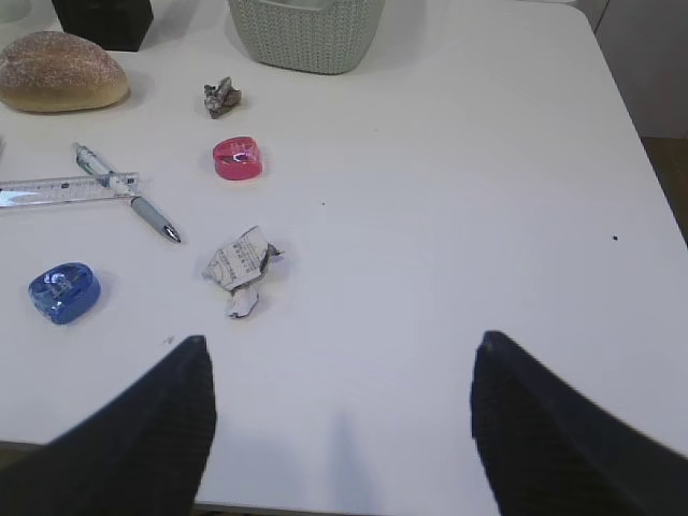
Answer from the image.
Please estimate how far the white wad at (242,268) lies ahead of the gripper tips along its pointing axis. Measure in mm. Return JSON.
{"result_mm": 237}
